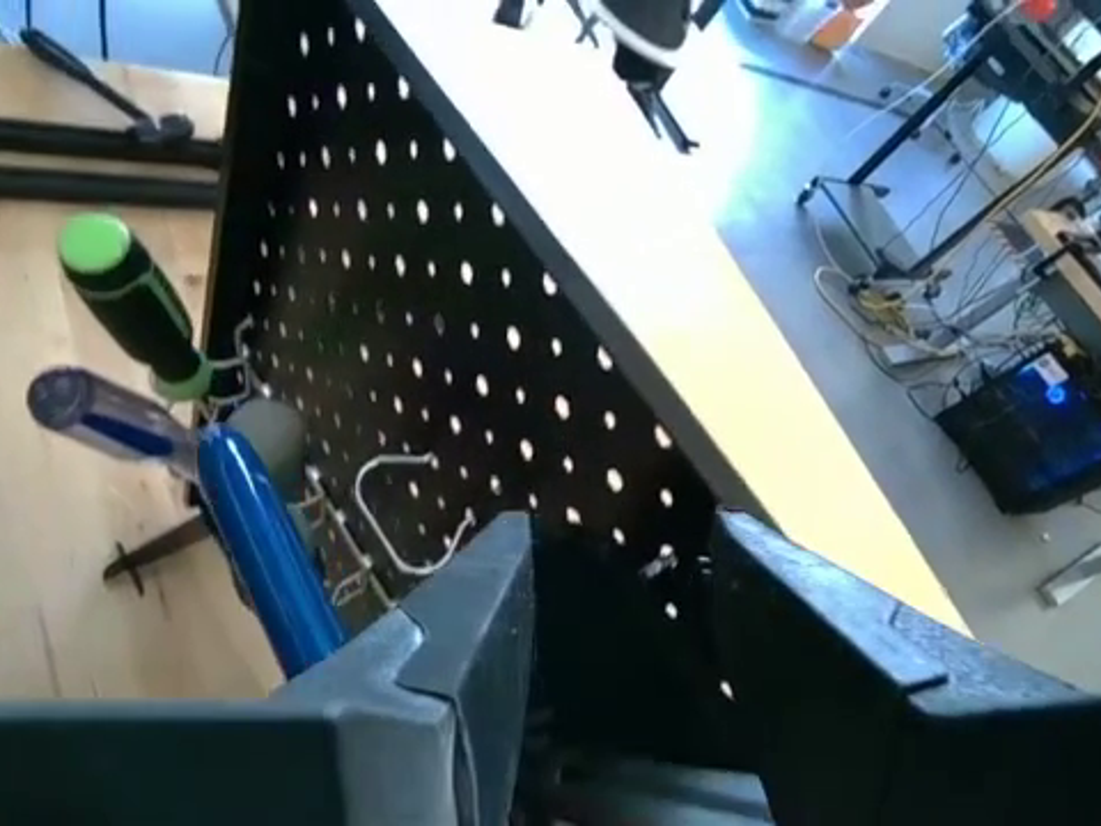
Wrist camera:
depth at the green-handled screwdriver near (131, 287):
25.2 cm
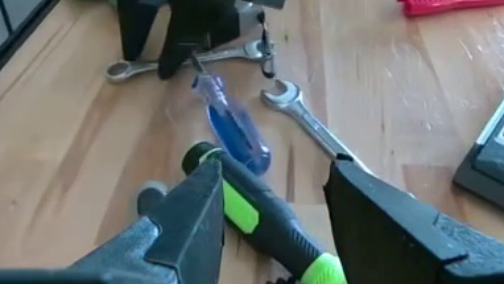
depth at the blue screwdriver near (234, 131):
27.7 cm
